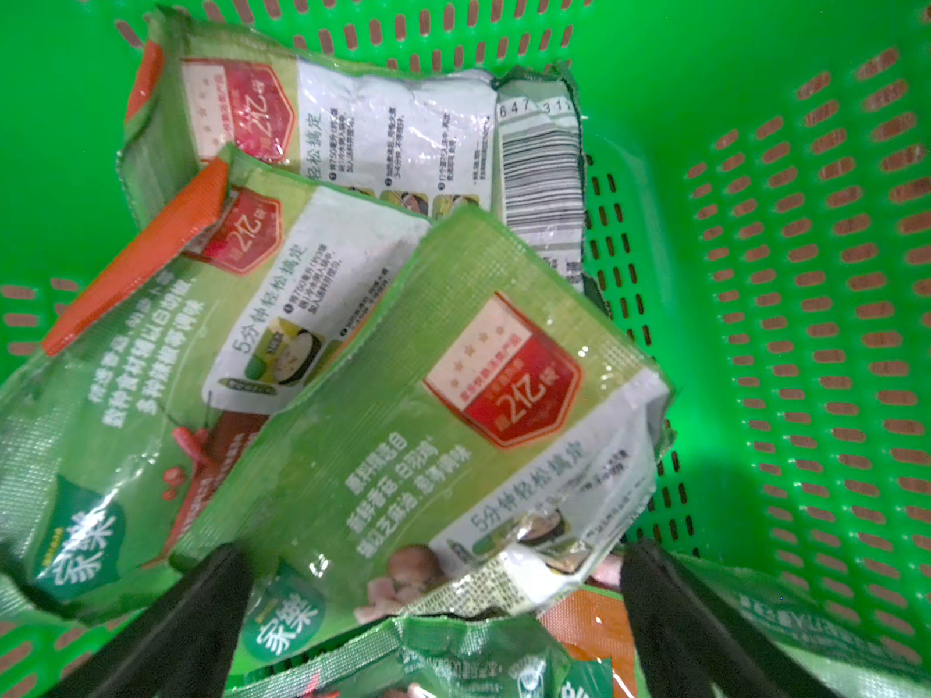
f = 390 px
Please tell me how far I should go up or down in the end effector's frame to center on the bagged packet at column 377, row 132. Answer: 8.8 centimeters up.
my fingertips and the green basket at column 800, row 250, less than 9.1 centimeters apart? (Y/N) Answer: N.
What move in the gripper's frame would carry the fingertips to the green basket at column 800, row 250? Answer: 10.9 centimeters right, 5.8 centimeters up, 5.6 centimeters forward.
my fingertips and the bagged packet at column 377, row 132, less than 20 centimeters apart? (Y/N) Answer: Y.
